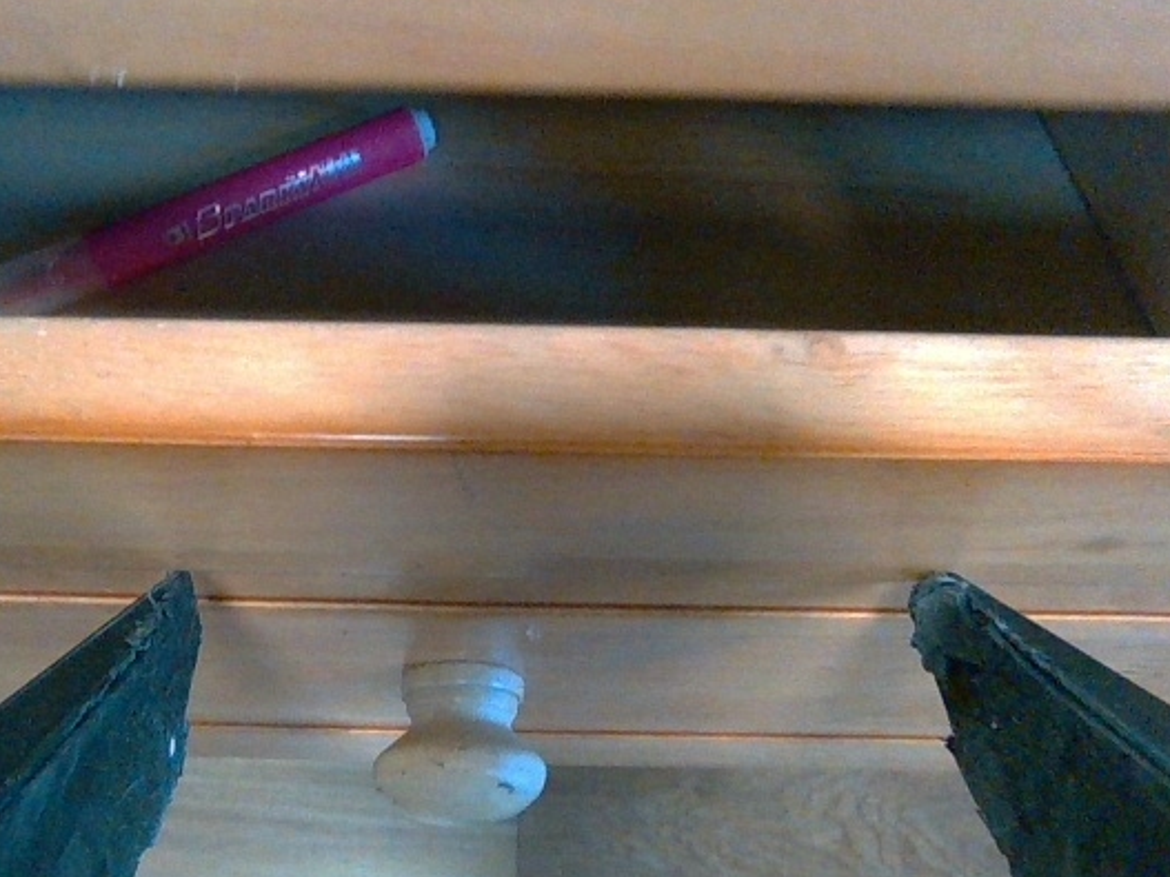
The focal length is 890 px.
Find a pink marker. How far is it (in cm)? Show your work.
Pixel: (196, 214)
Endpoints: (180, 195), (201, 249)
Span in the image = √((201 − 180)² + (249 − 195)²) = 58 px
Actual span ≈ 1.4 cm
Depth = focal length × actual span / span in the image = 890 × 1.4 / 58 = 21.5 cm
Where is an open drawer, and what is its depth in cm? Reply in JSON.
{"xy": [473, 387], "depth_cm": 7.6}
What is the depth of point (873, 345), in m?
0.075
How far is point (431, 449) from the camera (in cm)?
7.9
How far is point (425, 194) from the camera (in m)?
0.231
